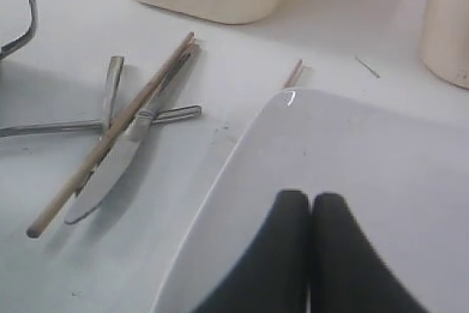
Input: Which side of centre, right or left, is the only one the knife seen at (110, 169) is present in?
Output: Left
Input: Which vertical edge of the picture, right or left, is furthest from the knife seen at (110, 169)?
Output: Right
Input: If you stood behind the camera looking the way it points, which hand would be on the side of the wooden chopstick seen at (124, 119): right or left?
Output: Left
